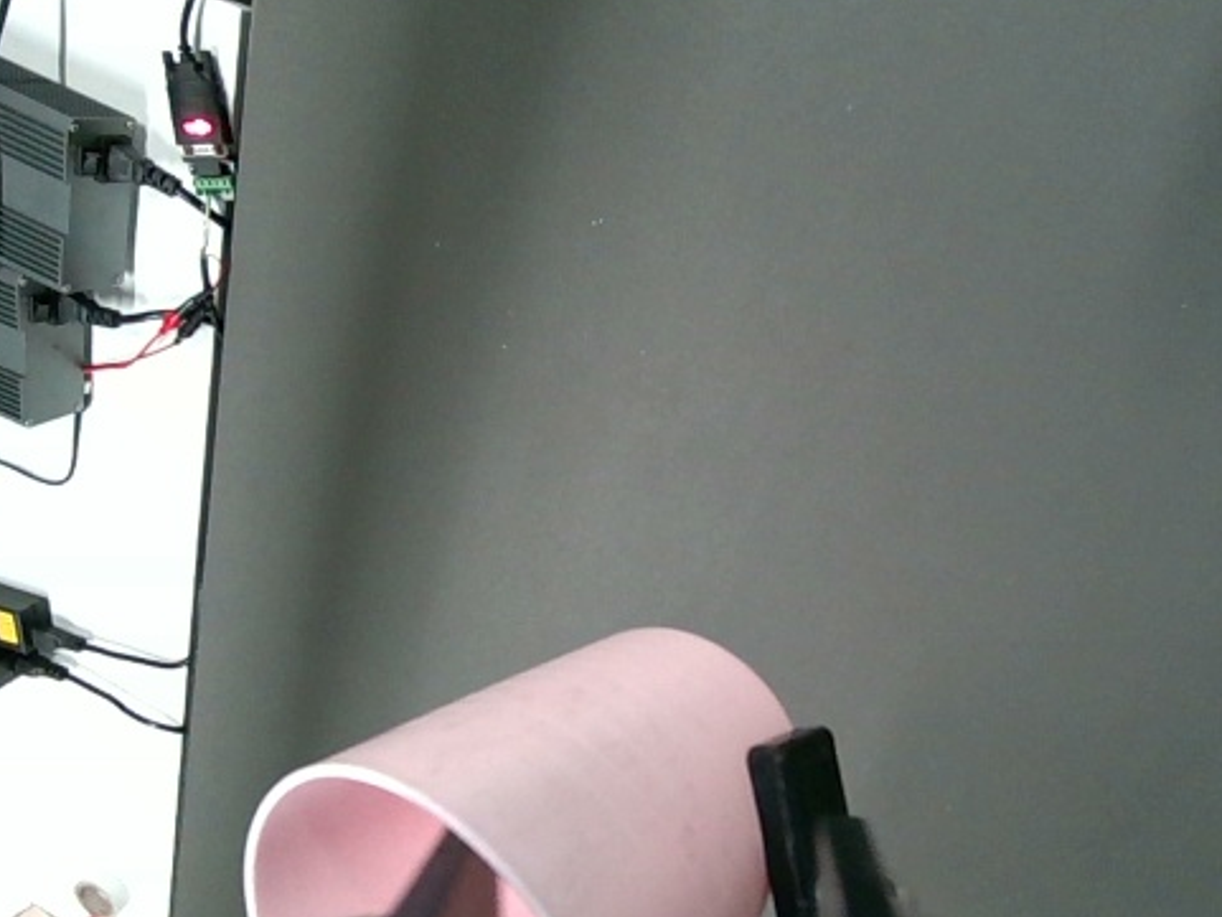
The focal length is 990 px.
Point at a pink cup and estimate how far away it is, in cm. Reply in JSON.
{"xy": [588, 773], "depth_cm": 14.6}
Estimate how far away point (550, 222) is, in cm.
59.4
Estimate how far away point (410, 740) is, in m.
0.147
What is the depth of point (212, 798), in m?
0.871
